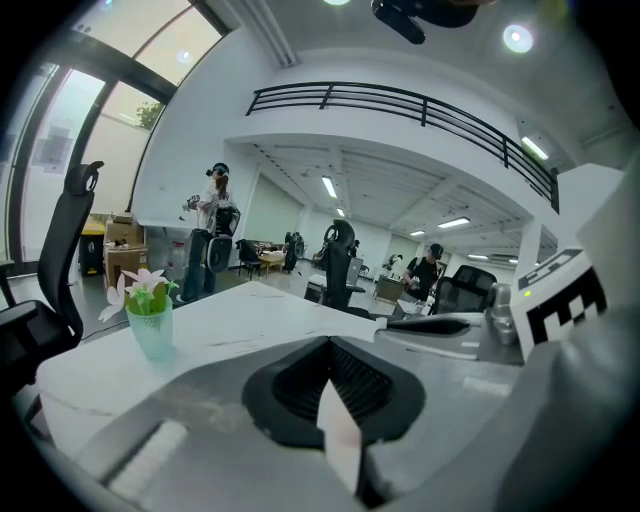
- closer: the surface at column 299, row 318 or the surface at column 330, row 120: The surface at column 299, row 318.
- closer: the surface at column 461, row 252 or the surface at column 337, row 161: The surface at column 337, row 161.
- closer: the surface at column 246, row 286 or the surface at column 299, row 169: The surface at column 246, row 286.
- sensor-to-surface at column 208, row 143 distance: 1.72m.
